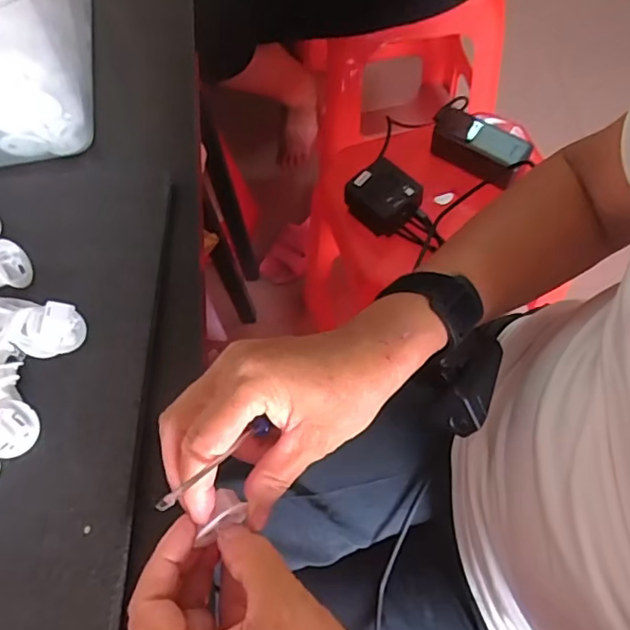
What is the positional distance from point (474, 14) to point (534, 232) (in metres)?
0.77

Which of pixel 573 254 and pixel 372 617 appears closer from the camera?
pixel 573 254

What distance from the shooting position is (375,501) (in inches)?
17.54

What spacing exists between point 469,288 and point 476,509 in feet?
0.55

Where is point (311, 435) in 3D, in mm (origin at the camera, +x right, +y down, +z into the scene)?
(-1, 61, 278)

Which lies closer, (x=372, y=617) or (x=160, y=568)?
(x=160, y=568)

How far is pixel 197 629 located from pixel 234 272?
921mm

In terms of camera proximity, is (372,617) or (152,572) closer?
(152,572)

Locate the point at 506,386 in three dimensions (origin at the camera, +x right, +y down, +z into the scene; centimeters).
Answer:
(14.1, 5.2, 39.3)

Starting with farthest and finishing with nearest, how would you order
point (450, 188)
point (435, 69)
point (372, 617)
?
1. point (435, 69)
2. point (450, 188)
3. point (372, 617)

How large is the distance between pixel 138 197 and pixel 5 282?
105 millimetres

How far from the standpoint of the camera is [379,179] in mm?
712

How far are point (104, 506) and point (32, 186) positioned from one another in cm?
24.6

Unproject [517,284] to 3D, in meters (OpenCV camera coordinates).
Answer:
(0.134, -0.020, 0.355)

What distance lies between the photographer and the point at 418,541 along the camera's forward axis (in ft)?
1.55

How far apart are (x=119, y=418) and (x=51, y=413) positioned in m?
0.04

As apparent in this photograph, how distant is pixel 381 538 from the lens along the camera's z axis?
0.46 m

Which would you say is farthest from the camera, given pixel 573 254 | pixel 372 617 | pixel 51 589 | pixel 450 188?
pixel 450 188

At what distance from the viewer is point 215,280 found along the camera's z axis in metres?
1.11

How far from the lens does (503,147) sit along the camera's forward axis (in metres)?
0.73

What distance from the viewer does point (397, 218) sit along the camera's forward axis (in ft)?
2.31

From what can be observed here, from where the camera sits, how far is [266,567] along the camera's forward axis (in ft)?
0.82

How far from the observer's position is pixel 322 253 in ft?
3.69
